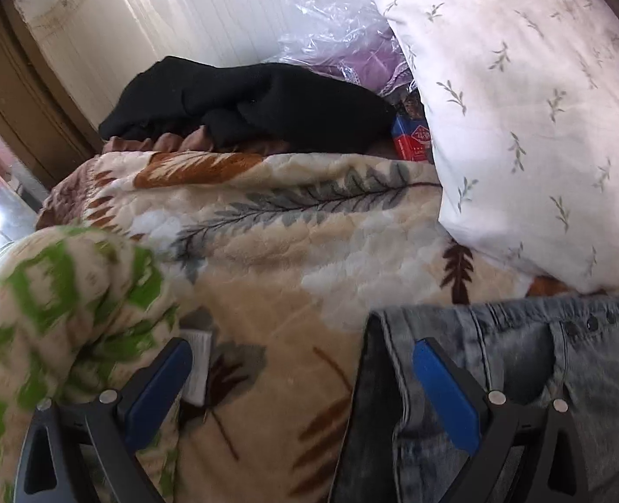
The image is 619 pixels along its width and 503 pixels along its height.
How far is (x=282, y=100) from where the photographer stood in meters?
0.197

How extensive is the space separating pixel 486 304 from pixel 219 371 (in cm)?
20.0

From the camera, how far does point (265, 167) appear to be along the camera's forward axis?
212 mm

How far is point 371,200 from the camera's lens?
0.214 meters

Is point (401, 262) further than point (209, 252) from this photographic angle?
No

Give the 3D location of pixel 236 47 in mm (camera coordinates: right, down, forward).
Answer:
(-147, -427, 418)

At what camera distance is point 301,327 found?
18.5cm

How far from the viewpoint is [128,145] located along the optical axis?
26.0 cm

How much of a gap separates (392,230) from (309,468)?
0.184 m

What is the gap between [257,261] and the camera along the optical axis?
0.210 metres

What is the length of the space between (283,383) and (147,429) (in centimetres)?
11.6

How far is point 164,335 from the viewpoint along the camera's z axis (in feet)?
0.506

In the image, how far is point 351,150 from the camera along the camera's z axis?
22.1 centimetres

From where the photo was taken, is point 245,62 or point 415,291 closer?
point 415,291

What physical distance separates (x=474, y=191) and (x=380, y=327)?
11.2cm

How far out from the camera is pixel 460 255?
0.193 meters

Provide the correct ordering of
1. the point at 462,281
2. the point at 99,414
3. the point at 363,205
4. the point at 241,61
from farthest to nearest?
the point at 241,61 > the point at 363,205 > the point at 462,281 > the point at 99,414

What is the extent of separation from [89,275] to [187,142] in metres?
0.178

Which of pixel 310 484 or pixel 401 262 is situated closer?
pixel 310 484

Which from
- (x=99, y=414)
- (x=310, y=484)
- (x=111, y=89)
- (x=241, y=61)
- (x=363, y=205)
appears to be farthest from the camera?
(x=111, y=89)

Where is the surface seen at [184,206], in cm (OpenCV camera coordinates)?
(-11.6, -4.3, 22.7)

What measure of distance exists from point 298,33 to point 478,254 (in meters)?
0.392

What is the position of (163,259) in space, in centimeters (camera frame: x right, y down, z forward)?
(-13.5, 0.7, 22.0)
